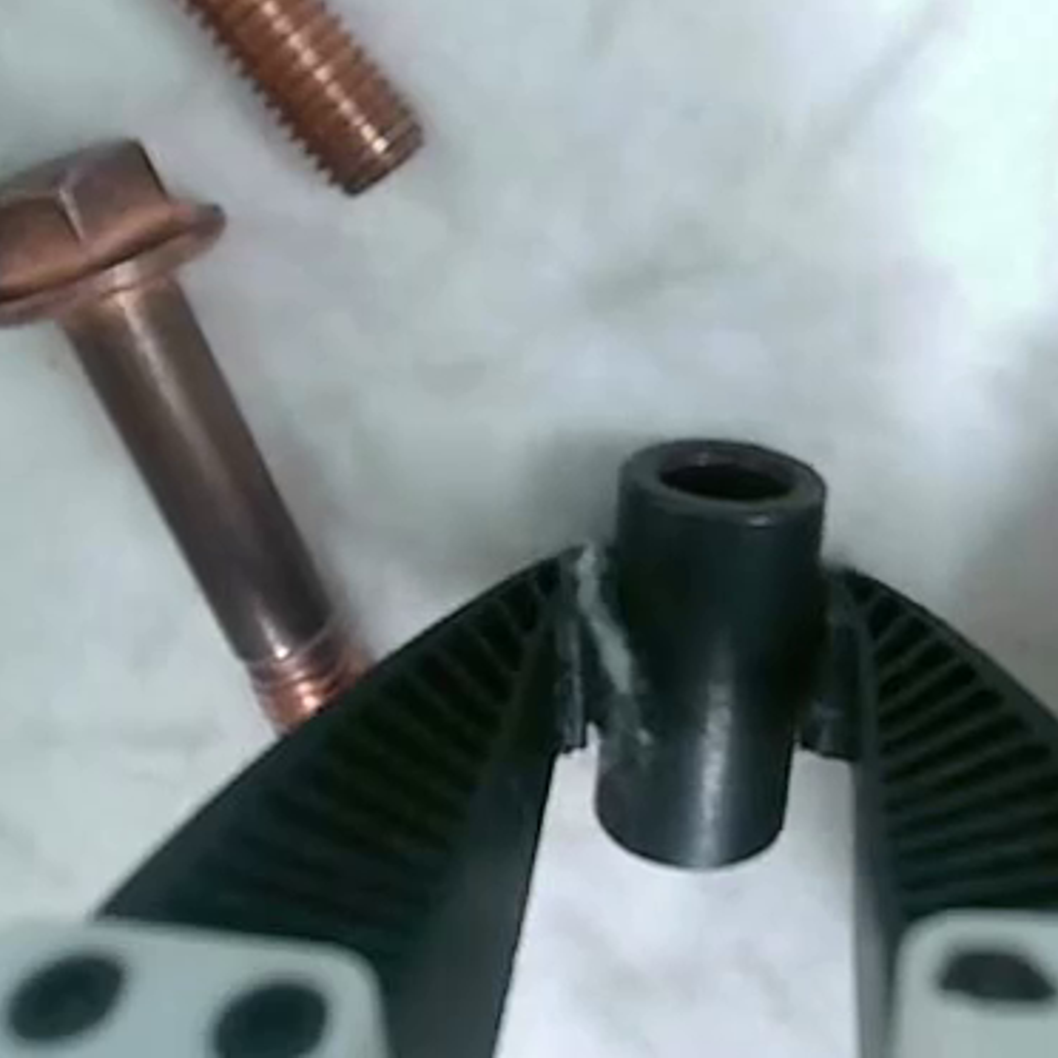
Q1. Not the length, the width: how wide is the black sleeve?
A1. 1.1 inches

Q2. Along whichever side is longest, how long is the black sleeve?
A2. 1.7 inches

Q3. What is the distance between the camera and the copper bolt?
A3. 4.8 inches

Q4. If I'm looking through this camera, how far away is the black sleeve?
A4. 4.7 inches

